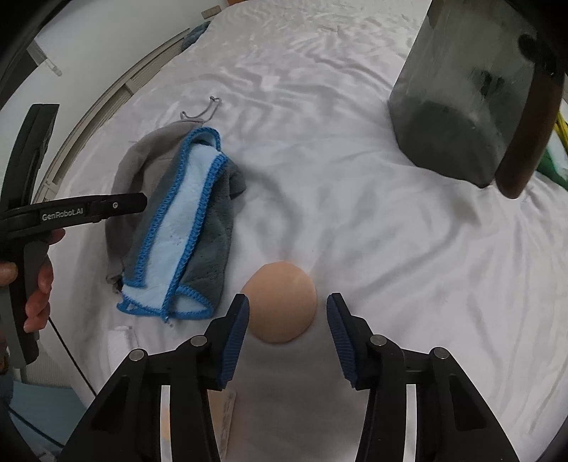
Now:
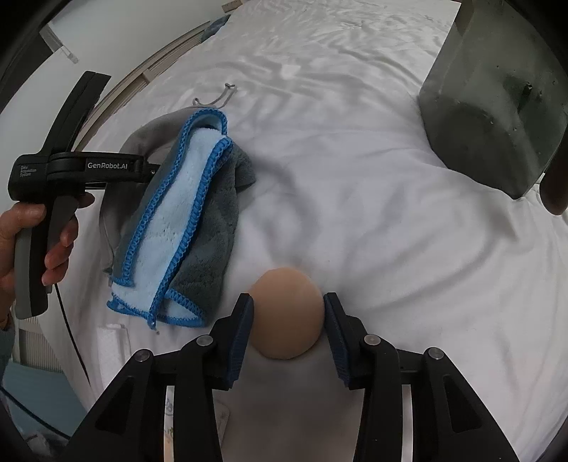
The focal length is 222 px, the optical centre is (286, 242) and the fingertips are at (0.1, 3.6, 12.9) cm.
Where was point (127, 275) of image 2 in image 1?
[140, 277]
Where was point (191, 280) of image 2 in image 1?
[199, 276]
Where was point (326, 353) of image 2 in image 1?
[320, 334]
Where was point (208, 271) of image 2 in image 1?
[213, 268]
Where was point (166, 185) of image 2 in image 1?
[171, 196]
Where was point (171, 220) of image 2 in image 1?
[177, 227]
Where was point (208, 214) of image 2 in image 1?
[209, 220]
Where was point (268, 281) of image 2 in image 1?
[264, 274]
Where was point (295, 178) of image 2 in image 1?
[280, 185]
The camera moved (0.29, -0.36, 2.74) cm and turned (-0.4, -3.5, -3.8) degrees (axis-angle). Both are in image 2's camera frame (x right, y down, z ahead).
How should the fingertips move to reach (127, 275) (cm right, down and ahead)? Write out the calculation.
In image 1: (140, 277)
Lens distortion: too large to triangulate
Depth: about 12.1 cm
Right of the camera: about -10.8 cm
Down from the camera: about 2.3 cm
Offset = (right, down, depth) - fingertips = (-10.8, 2.3, 12.1) - (0.1, 3.6, 12.9) = (-10.9, -1.3, -0.8) cm
Would the fingertips close on that exact spot? no
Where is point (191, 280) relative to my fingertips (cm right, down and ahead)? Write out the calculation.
In image 1: (199, 276)
Lens distortion: small
Without the rotation = (199, 276) rotated by (0.4, 3.5, 3.8) degrees = (212, 268)
Disparity in x = 212 - 191 = 21 px
Pixels from centre = 212 - 286 = -74 px
Depth = (focal length * move right - pixels from centre * move ahead) / disparity = (222 * 0.29 - (-74) * 2.74) / 21 = (64.38 - (-202.76)) / 21 = 267.14 / 21 = 12.7 cm
Right of the camera: about -5.9 cm
Down from the camera: about 2.4 cm
Offset = (right, down, depth) - fingertips = (-5.9, 2.4, 12.7) - (0.1, 3.6, 12.9) = (-6.0, -1.2, -0.2) cm
Would the fingertips close on that exact spot? no
